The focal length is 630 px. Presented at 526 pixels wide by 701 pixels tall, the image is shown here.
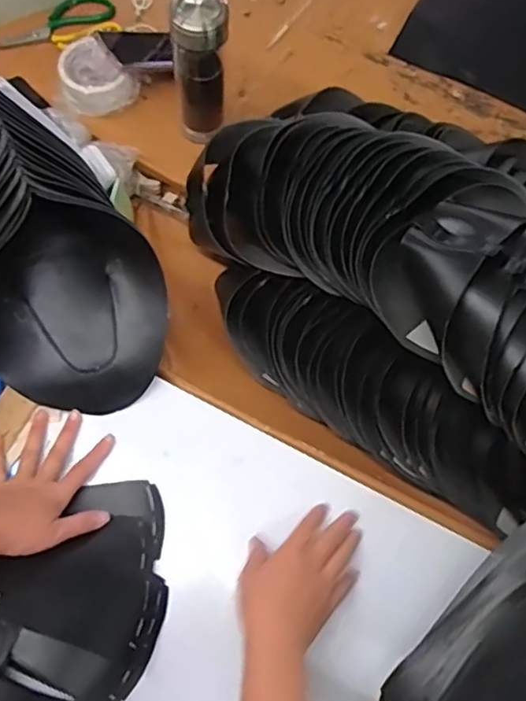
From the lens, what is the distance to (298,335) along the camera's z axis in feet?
2.30

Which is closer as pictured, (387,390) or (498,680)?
(498,680)

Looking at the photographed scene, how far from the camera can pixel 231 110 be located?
0.90 meters

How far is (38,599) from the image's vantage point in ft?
1.79

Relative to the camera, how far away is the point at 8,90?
72.0cm

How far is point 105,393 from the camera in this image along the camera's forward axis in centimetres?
65.0

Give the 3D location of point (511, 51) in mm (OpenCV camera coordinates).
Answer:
(403, -487, 1004)

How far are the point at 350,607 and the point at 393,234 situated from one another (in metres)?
0.36

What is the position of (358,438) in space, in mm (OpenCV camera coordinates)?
(102, 93, 685)

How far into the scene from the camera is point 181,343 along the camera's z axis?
749 mm

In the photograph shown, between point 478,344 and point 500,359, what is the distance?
0.02 m

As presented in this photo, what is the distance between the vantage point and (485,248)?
1.870 feet

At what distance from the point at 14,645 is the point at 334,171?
0.53 metres

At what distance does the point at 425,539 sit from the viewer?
0.61m

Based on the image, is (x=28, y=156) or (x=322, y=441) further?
(x=322, y=441)

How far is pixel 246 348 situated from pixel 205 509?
0.20 meters

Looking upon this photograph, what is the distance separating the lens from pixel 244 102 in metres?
0.90

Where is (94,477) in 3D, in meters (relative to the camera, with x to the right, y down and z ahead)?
(-0.167, 0.124, 0.627)

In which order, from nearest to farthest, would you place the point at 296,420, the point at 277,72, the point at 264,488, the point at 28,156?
the point at 28,156
the point at 264,488
the point at 296,420
the point at 277,72

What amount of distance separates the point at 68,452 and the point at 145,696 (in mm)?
229

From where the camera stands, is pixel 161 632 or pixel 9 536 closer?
pixel 9 536

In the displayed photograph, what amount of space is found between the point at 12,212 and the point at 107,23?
506mm

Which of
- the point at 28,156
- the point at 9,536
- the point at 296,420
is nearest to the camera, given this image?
the point at 9,536
